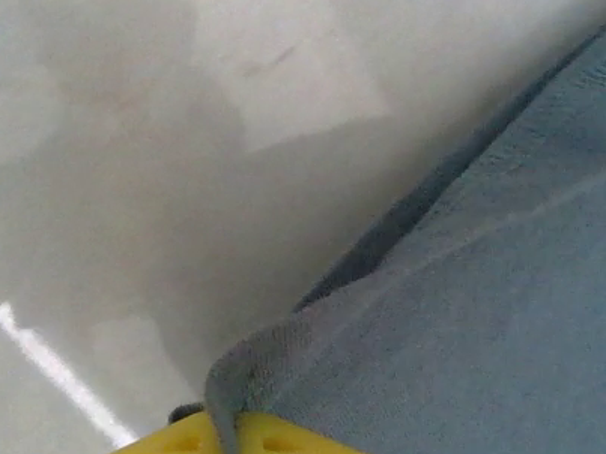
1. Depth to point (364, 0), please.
That's 0.12 m.
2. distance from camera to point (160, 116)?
Maybe 0.11 m.
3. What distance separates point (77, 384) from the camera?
The depth is 0.12 m.
